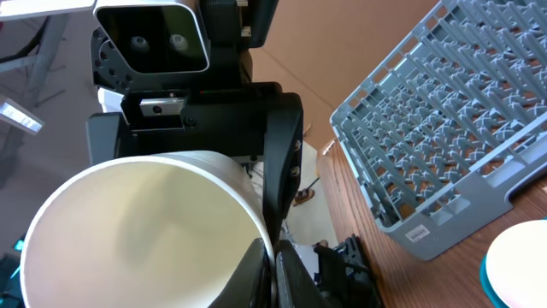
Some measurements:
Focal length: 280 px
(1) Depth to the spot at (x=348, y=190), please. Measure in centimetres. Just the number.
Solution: 76.3
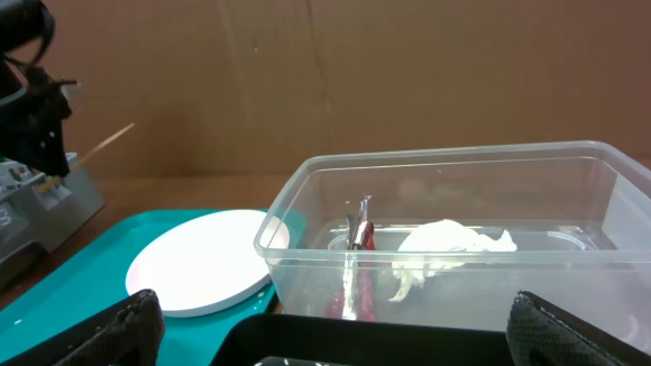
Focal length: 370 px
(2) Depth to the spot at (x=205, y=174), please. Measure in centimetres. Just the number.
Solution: 73.4
